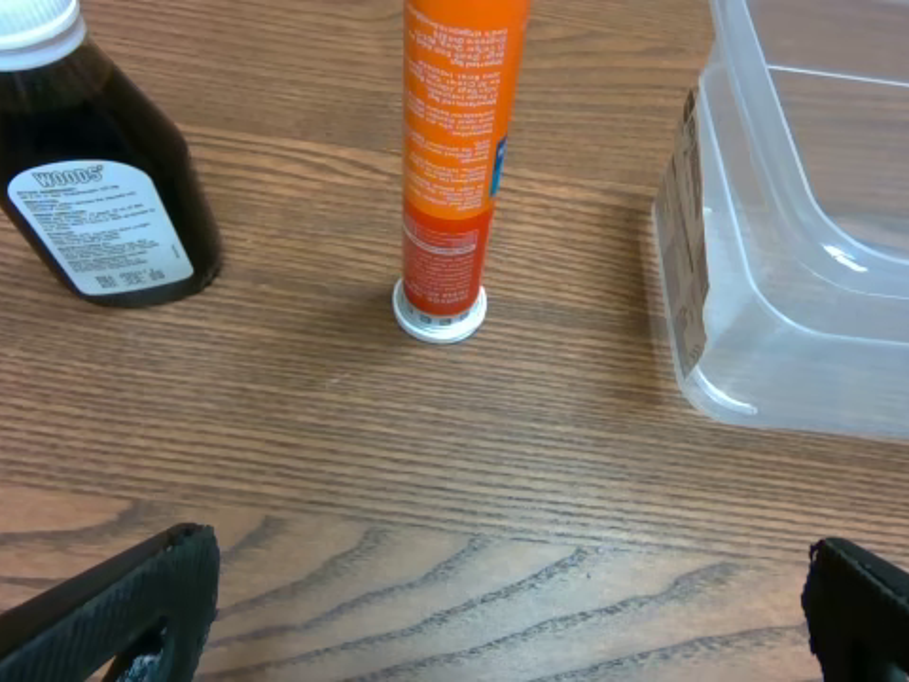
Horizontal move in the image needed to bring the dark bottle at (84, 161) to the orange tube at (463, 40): right.
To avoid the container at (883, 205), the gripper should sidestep left.
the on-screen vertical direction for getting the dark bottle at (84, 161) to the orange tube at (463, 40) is up
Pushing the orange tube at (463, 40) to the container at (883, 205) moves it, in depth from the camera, farther
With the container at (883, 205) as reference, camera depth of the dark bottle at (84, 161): closer.
